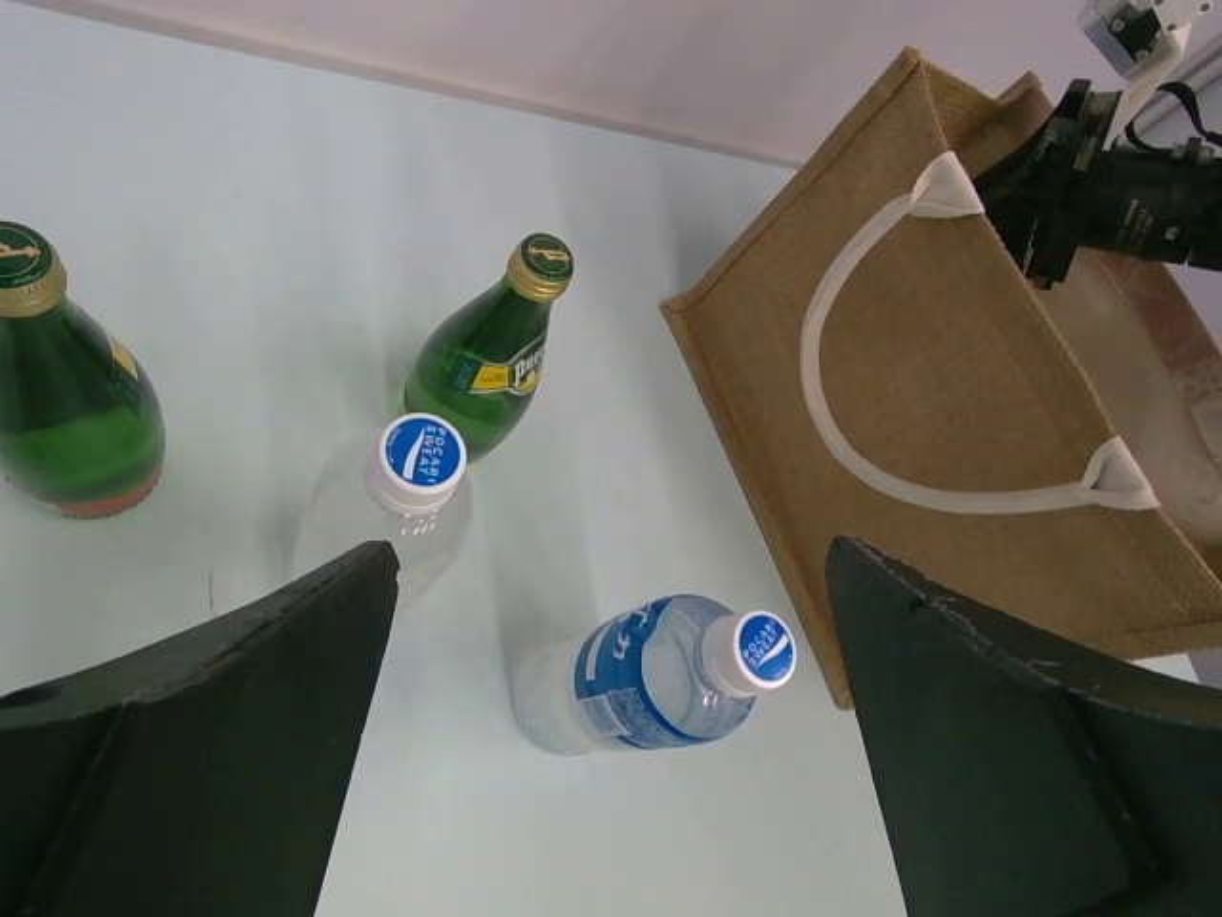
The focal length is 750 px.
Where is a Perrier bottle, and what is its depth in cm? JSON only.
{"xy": [478, 371], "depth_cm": 37.5}
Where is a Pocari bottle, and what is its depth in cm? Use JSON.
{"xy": [673, 673], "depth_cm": 29.7}
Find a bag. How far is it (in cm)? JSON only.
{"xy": [999, 430], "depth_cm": 38.7}
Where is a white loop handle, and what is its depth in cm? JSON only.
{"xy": [1114, 482], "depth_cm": 34.7}
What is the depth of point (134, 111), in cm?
46.6
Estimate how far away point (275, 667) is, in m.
0.098
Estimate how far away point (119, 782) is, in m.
0.067
